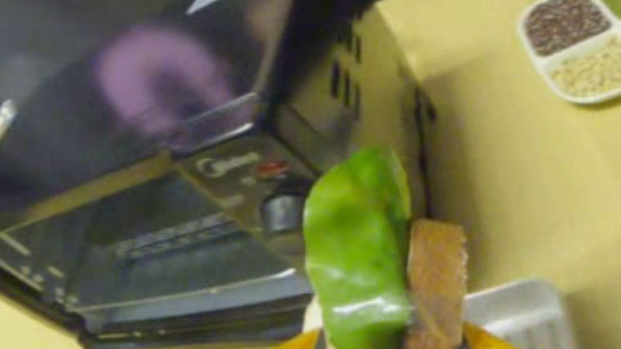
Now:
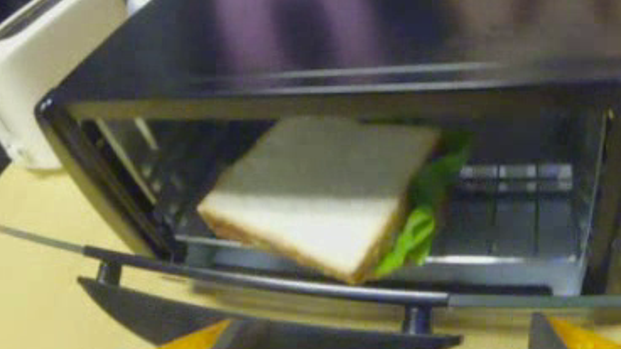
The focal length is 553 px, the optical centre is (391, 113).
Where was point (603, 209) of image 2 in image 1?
[248, 236]
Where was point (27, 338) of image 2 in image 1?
out of view
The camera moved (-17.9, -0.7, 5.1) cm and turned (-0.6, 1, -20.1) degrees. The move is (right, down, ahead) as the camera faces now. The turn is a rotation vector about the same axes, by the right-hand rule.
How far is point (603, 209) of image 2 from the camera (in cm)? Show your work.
Match in image 1: (248, 236)
Lens distortion: too large to triangulate
Estimated depth ≈ 20.8 cm
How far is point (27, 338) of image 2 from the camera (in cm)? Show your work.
Match in image 1: out of view, so can't triangulate
Estimated depth ≈ 33.4 cm
